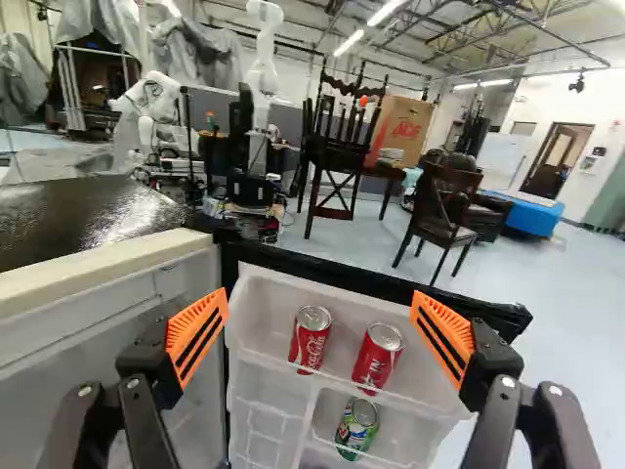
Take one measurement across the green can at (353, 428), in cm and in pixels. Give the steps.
Actual span ≈ 6.2 cm
Endpoints: (340, 424), (373, 436)
Span in the image = √((373 − 340)² + (436 − 424)²) = 35 px
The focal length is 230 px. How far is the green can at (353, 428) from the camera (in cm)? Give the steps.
Depth = focal length × actual span ÷ span in the image = 230 × 6.2 ÷ 35 = 40.7 cm
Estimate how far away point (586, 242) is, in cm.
411.2
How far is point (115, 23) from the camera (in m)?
3.325
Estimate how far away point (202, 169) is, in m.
2.242
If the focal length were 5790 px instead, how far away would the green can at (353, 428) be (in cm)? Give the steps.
Depth = focal length × actual span ÷ span in the image = 5790 × 6.2 ÷ 35 = 1025.7 cm
